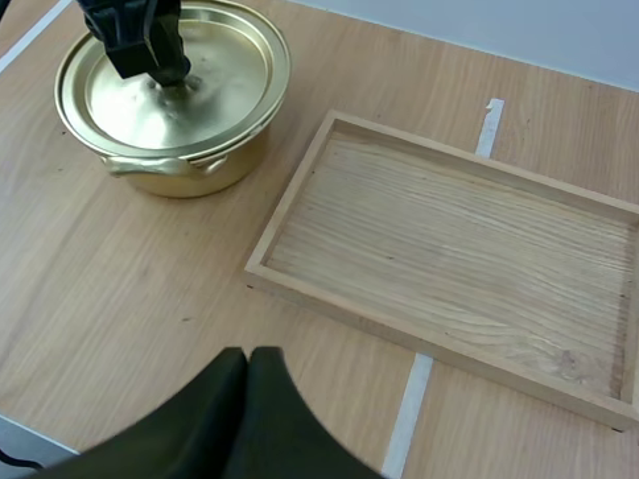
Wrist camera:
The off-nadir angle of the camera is 29 degrees.
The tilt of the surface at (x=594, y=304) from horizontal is 0 degrees.
